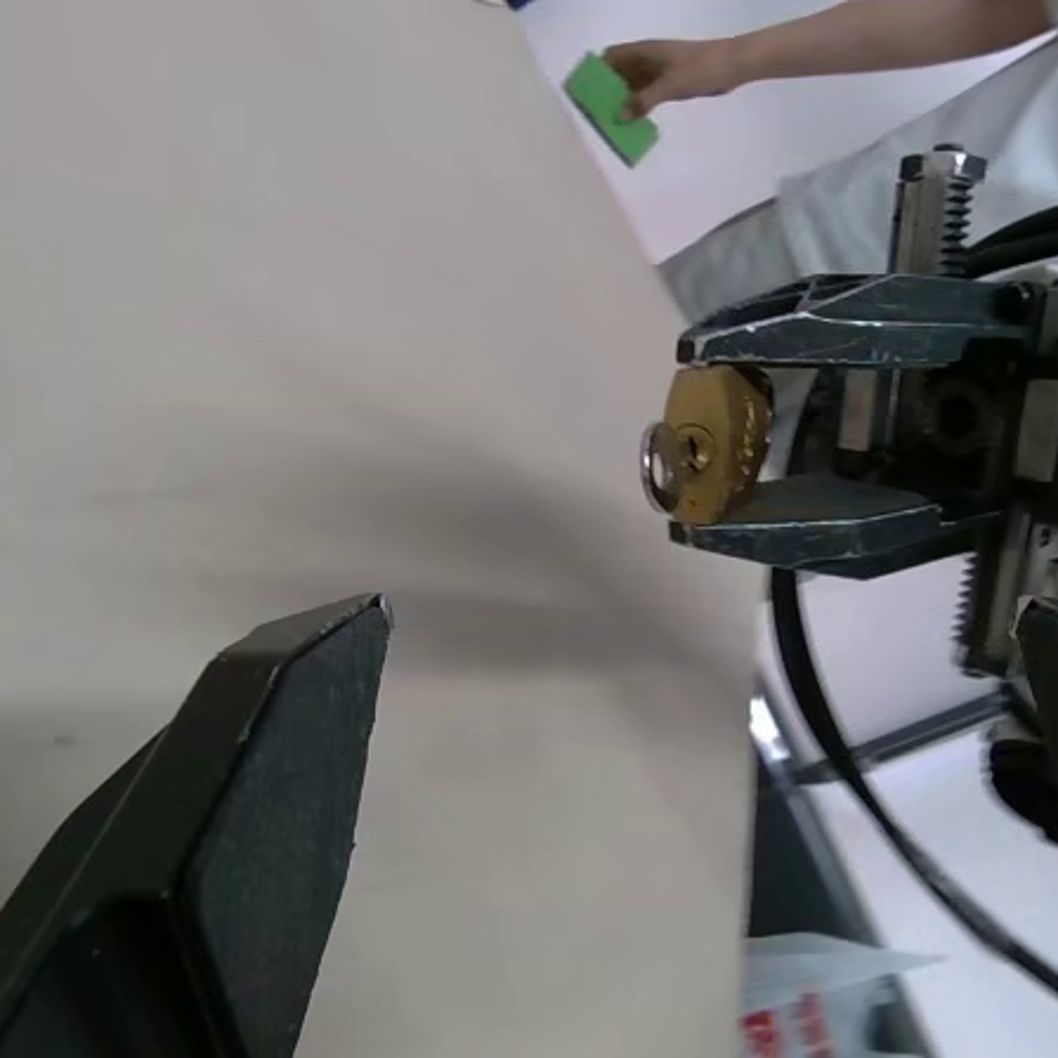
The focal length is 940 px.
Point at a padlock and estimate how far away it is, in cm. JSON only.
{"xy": [712, 438], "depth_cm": 13.7}
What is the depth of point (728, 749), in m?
0.329
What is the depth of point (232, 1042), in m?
0.065
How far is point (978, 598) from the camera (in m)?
0.175
